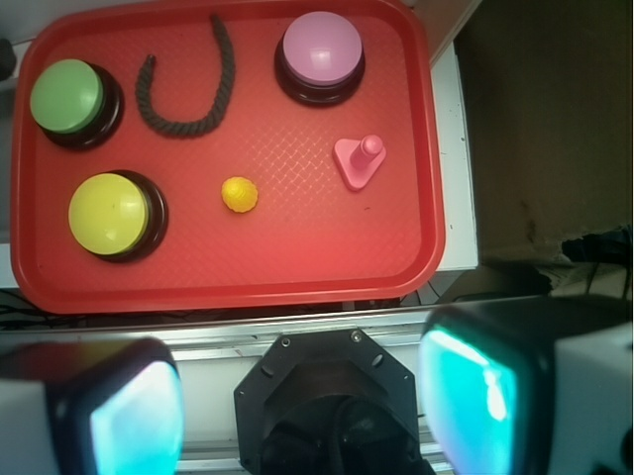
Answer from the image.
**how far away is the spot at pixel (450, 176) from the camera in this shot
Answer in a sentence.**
From the lens, the spot at pixel (450, 176) is about 30.7 centimetres away.

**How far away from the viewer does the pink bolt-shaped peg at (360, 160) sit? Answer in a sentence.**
Looking through the camera, the pink bolt-shaped peg at (360, 160) is about 28.2 centimetres away.

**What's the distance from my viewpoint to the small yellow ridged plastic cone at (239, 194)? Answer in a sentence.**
The camera sees the small yellow ridged plastic cone at (239, 194) at a depth of 28.1 centimetres.

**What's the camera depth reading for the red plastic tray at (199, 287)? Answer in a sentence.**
The depth at the red plastic tray at (199, 287) is 29.8 centimetres.

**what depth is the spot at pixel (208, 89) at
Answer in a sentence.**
The range from the camera to the spot at pixel (208, 89) is 30.5 centimetres.

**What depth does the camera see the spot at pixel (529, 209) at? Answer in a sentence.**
The distance between the camera and the spot at pixel (529, 209) comes out to 26.1 centimetres.

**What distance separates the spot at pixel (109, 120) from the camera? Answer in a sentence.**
The distance from the camera to the spot at pixel (109, 120) is 28.9 centimetres.

